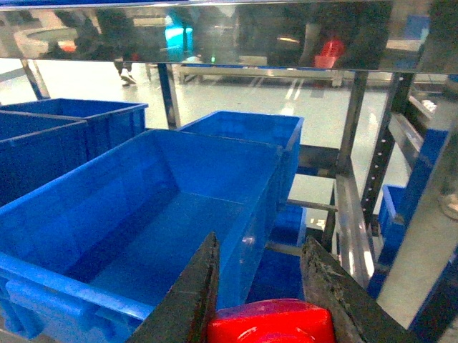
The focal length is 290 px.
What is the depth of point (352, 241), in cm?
61.4
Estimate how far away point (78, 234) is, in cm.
49.7
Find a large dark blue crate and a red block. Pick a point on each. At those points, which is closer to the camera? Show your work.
Large dark blue crate: at (108, 207), depth ~ 55.9 cm
Red block: at (272, 325), depth ~ 7.0 cm
Depths: 7.0 < 55.9
Closer to the camera: red block
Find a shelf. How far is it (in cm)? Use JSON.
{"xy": [351, 121], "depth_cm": 89.4}
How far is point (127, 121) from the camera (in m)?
1.061
